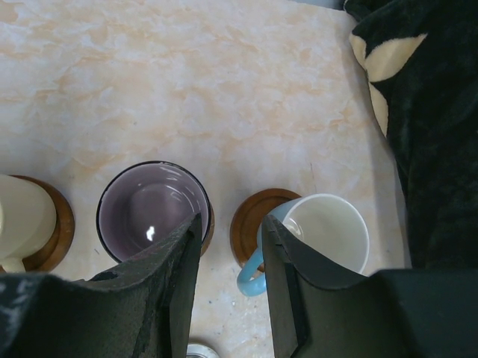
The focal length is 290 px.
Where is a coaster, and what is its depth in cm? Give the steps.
Pixel: (258, 205)
Opposite edges: (231, 248), (280, 189)
Size in the image = √((280 − 231)² + (248 − 189)²) = 77 px
Actual size ≈ 8.9 cm
Distance = focal length × actual size / size in the image = 290 × 8.9 / 77 = 33.5 cm
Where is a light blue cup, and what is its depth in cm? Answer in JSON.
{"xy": [324, 220], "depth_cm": 29.2}
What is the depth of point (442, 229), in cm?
31.1
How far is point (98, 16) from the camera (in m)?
0.342
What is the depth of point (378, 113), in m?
0.380
